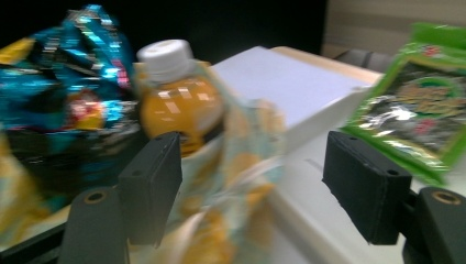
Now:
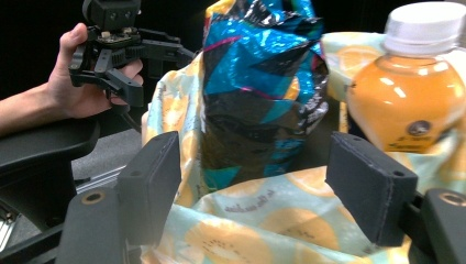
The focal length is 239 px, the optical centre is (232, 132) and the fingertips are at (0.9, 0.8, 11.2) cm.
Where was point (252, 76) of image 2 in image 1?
[23, 117]
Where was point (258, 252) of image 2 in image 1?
out of view
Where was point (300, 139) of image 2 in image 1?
[110, 159]
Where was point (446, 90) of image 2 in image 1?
[197, 102]
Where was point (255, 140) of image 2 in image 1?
[64, 169]
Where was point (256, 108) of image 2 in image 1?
[39, 142]
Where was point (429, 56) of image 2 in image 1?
[179, 79]
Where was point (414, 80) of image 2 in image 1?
[175, 99]
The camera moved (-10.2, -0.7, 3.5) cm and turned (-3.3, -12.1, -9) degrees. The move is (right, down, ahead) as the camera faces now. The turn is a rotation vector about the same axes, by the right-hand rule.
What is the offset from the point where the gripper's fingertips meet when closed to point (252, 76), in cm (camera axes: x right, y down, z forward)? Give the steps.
Match in image 1: (23, 117)
Lens distortion: small
Corrected for the turn = (23, 117) rotated by (3.3, 12.1, 9) degrees = (103, 81)
Shift in x = 103 - 252 = -149 px
Pixels from centre = 103 - 232 = -129 px
Depth = (focal length · move right - pixels from centre · move ahead) / shift = (239 · (-10.2) - (-129) · 3.5) / (-149) = (-2437.8 - (-451.5)) / (-149) = -1986.3 / (-149) = 13.3 cm
Right of the camera = (x - centre x) · depth / focal length = (252 - 232) · 13.3 / 239 = 1.1 cm
Down from the camera = (y - centre y) · depth / focal length = (76 - 132) · 13.3 / 239 = -3.1 cm
From the fingertips = (right, down, depth) - fingertips = (1.1, -3.1, 13.3) - (0.9, 0.8, 11.2) = (0.2, -3.9, 2.1) cm
Would the fingertips close on that exact spot? no
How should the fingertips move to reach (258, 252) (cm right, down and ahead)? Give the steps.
Match in image 1: out of view, so can't triangulate
Estimated depth ≈ 13.5 cm
Right of the camera = (x - centre x) · depth / focal length = (258 - 232) · 13.5 / 239 = 1.5 cm
Down from the camera = (y - centre y) · depth / focal length = (252 - 132) · 13.5 / 239 = 6.8 cm
From the fingertips = (right, down, depth) - fingertips = (1.5, 6.8, 13.5) - (0.9, 0.8, 11.2) = (0.6, 6.0, 2.3) cm
Would the fingertips close on that exact spot? no
